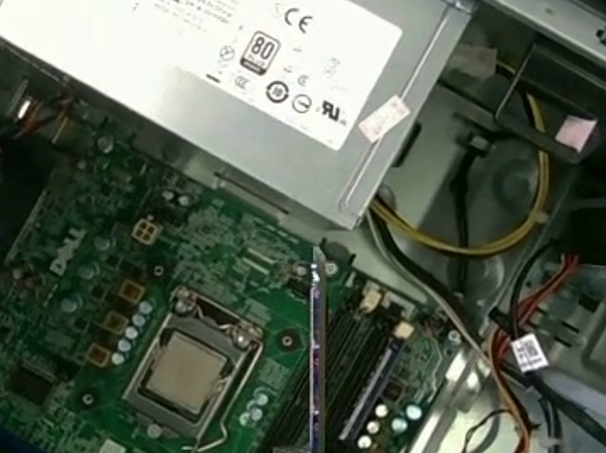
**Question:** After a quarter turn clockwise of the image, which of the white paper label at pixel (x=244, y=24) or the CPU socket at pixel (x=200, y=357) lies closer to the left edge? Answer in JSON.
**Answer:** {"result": "the CPU socket"}

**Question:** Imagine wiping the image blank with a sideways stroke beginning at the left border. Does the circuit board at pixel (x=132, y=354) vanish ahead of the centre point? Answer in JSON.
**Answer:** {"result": "yes"}

